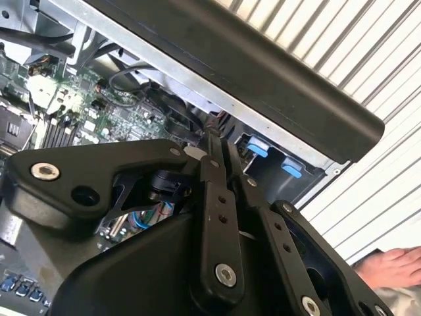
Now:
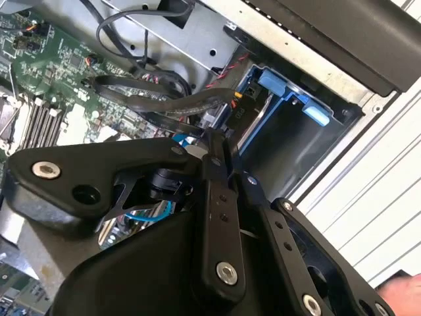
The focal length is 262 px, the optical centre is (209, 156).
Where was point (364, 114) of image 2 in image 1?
[326, 175]
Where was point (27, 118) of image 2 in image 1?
[43, 133]
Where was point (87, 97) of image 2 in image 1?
[97, 115]
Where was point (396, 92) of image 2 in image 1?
[349, 161]
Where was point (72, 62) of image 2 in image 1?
[82, 85]
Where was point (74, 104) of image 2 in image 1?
[85, 121]
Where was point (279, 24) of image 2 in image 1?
[262, 114]
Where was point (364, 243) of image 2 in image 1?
[340, 233]
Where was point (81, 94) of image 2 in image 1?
[91, 113]
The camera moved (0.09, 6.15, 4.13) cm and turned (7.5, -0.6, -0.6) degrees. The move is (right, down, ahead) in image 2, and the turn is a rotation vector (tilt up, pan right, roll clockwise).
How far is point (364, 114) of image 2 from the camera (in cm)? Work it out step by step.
Same point in image 1: (326, 175)
Lens distortion: small
Corrected for the turn = (326, 175) rotated by (-7.5, 0.6, 0.6) degrees = (331, 211)
Disparity in y = 211 - 114 = 97 px
Pixels from centre = 211 - 156 = 55 px
Depth = (focal length · move down - pixels from centre · move ahead) / disparity = (262 · 6.15 - 55 · 4.13) / 97 = (1611.3 - 227.15) / 97 = 1384.15 / 97 = 14.3 cm
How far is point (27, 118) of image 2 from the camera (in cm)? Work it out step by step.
Same point in image 1: (43, 133)
Lens distortion: small
Corrected for the turn = (43, 133) rotated by (-7.5, 0.6, 0.6) degrees = (47, 166)
Disparity in y = 166 - 118 = 48 px
Pixels from centre = 166 - 156 = 10 px
Depth = (focal length · move down - pixels from centre · move ahead) / disparity = (262 · 6.15 - 10 · 4.13) / 48 = (1611.3 - 41.3) / 48 = 1570 / 48 = 32.7 cm
